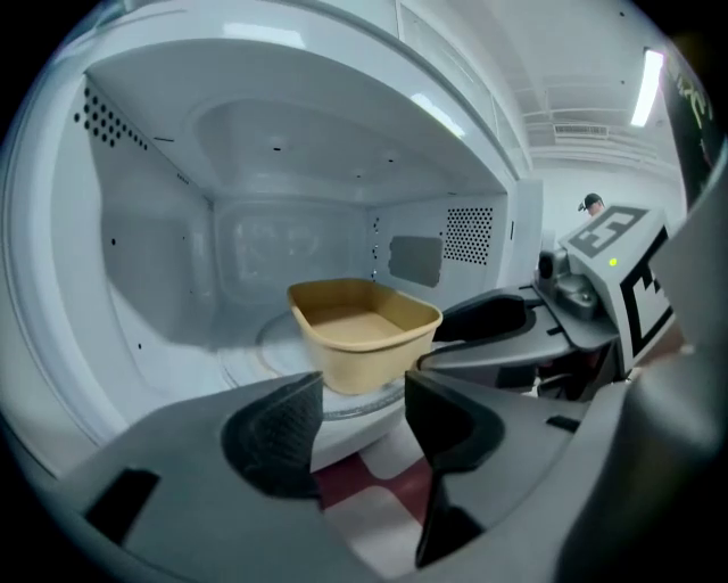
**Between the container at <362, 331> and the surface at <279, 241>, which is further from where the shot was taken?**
the surface at <279, 241>

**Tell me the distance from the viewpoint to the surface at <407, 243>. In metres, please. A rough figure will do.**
about 0.26 m

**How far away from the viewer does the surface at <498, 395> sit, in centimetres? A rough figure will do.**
about 5 cm

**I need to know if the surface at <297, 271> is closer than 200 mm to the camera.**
no

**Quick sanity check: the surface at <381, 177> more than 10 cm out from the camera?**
yes

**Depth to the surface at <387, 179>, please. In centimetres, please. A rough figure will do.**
about 20 cm

